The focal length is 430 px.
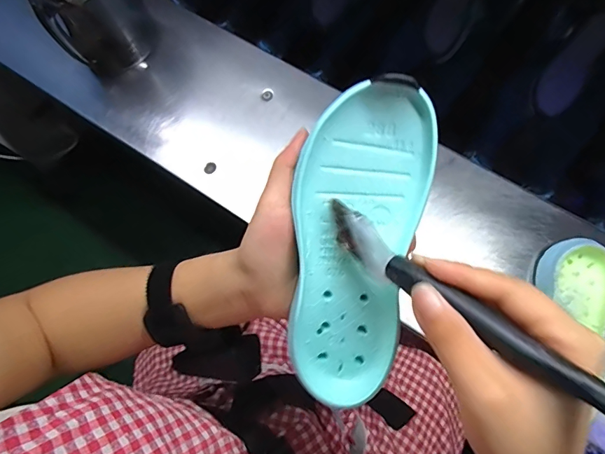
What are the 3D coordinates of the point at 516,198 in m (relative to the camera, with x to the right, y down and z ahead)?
(0.279, -0.037, 0.557)

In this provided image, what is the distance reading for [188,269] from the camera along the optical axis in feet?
0.980

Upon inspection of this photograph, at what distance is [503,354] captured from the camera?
0.182m

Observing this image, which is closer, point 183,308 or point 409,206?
point 409,206

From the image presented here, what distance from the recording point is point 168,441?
26.4 centimetres

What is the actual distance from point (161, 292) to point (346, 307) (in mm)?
129

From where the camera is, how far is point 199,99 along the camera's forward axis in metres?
0.644

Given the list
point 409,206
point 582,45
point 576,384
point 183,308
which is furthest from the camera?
point 582,45

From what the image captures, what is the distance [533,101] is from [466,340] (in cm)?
59.1

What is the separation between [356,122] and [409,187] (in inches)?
2.02

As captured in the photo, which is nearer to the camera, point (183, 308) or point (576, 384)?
point (576, 384)

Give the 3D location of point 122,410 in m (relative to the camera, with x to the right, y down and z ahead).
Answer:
(-0.106, 0.107, 0.252)

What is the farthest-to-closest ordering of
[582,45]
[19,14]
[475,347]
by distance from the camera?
[19,14]
[582,45]
[475,347]

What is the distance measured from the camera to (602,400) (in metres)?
0.160

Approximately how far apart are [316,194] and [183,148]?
1.393 feet

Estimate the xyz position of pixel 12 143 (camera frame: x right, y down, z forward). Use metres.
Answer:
(-0.854, -0.246, 1.271)

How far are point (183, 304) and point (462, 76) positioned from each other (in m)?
0.579

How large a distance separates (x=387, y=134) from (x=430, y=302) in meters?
0.107

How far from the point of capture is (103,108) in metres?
0.653

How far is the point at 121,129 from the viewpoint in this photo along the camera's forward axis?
64.2 centimetres

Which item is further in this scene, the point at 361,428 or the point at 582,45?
the point at 582,45

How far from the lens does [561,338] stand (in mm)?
178

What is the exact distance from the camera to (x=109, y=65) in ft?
2.267
